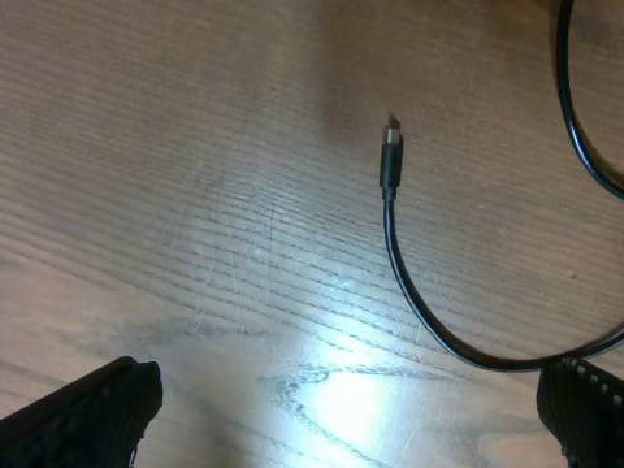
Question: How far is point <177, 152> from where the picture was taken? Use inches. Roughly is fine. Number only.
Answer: 8

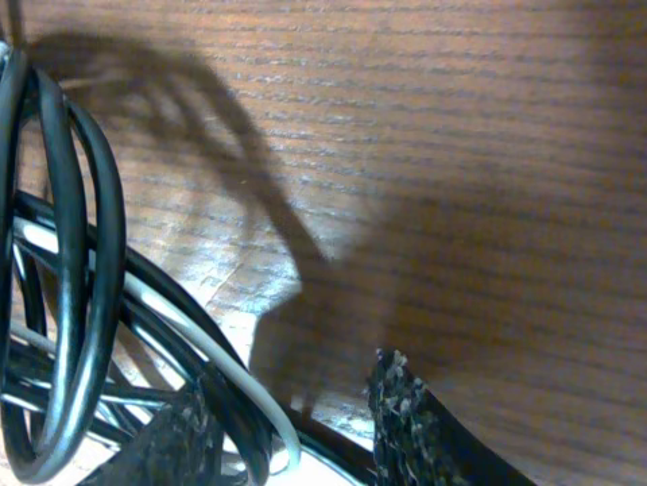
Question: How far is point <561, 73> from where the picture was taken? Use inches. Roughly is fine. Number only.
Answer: 3

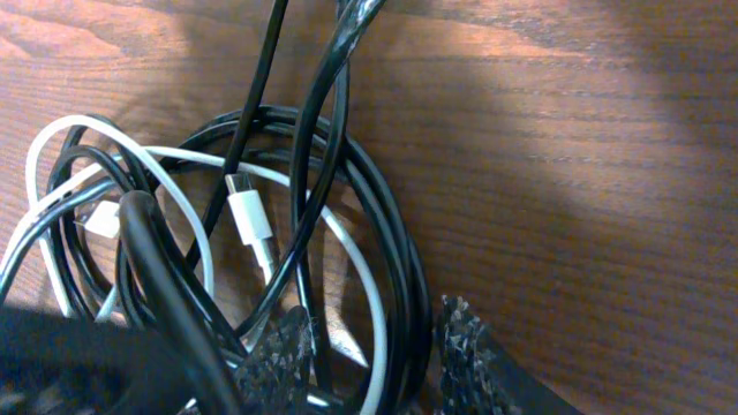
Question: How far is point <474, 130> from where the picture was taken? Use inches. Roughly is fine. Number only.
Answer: 4

